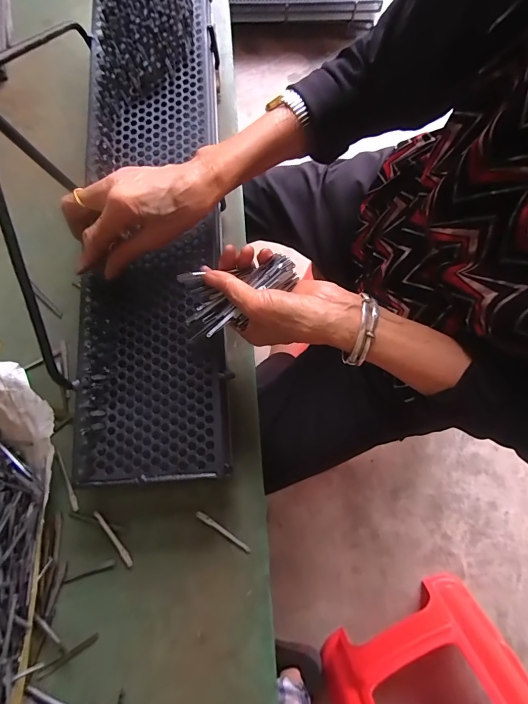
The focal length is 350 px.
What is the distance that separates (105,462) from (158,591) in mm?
155

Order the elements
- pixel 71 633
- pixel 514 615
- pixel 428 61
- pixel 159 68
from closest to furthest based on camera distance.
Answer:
pixel 428 61 → pixel 159 68 → pixel 71 633 → pixel 514 615

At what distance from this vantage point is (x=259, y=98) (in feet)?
3.434

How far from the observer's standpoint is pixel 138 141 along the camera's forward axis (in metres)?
0.376

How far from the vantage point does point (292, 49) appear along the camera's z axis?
106.2cm

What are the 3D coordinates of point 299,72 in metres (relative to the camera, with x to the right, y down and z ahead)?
(0.119, -0.941, 1.061)

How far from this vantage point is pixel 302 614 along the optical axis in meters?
0.961

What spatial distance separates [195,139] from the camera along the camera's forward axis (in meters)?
0.372

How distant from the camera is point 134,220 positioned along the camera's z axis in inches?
11.32

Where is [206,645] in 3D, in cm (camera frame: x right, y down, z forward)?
(-5.6, 28.8, 40.5)

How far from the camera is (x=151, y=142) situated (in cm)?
37.6

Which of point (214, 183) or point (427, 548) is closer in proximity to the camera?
point (214, 183)

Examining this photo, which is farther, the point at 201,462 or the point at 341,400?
the point at 341,400

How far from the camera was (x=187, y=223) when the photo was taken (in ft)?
1.018

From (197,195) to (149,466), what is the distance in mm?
257

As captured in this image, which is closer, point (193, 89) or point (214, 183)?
point (214, 183)

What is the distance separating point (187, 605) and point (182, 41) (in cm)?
62.2

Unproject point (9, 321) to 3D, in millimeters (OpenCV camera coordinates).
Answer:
(-313, -43, 446)

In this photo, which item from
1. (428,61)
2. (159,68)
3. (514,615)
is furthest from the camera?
(514,615)

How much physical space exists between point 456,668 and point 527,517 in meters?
0.398

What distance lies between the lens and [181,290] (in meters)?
0.361

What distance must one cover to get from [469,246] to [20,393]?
44.5cm

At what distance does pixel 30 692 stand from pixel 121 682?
0.092m
